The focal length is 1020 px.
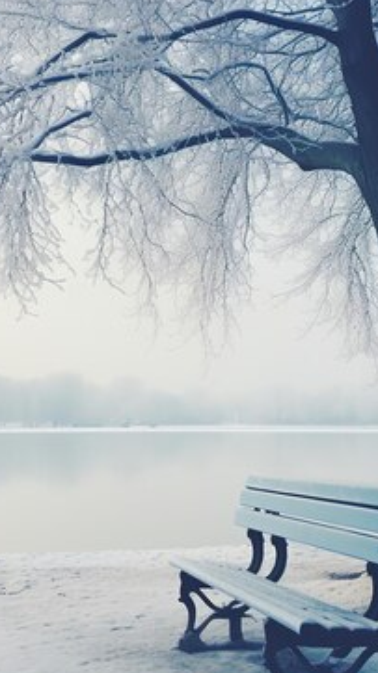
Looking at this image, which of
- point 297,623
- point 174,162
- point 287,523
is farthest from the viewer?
point 174,162

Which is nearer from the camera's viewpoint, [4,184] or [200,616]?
[200,616]

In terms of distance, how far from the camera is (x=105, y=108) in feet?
23.6

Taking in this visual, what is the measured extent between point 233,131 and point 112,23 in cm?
133

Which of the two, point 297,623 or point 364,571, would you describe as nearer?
point 297,623

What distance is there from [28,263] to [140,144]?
1410 millimetres

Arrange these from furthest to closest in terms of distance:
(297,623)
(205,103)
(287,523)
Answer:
(205,103) → (287,523) → (297,623)

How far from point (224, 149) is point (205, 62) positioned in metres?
1.07

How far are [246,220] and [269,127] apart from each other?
97.4 inches

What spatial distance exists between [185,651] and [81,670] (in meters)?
0.67

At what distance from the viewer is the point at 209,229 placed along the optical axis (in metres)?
10.1

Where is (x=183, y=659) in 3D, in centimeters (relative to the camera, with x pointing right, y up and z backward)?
(-3, -172, -552)

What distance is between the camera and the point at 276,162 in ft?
34.0

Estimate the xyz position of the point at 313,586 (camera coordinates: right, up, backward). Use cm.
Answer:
(91, -182, -753)

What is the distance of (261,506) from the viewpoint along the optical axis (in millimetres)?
6391

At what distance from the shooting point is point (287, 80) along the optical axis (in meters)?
9.95

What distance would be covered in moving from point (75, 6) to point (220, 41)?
1112mm

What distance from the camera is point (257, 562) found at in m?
6.53

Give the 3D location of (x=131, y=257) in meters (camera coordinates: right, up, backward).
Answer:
(-0.54, 0.74, -9.52)

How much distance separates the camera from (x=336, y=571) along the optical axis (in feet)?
27.4

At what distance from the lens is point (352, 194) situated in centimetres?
1151

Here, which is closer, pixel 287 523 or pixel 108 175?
pixel 287 523

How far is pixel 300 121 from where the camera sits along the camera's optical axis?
980 cm
